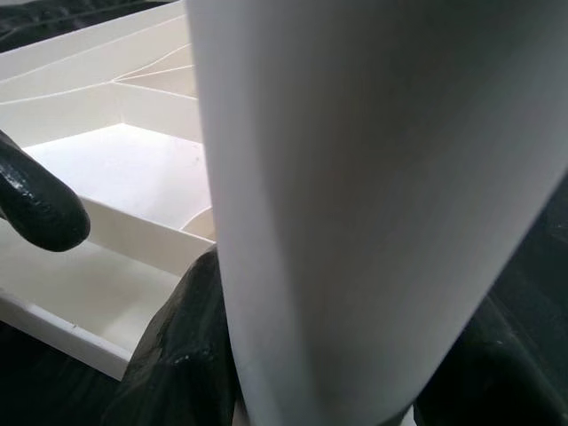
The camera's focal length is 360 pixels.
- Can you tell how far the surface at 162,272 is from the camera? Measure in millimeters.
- approx. 179 mm
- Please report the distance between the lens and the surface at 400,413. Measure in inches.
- approx. 2.5 in
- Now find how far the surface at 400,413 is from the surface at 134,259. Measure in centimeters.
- approx. 15.1 cm
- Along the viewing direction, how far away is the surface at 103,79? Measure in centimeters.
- approx. 31.6 cm
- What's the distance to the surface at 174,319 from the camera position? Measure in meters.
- approx. 0.062 m
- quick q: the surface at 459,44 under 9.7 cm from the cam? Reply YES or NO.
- YES
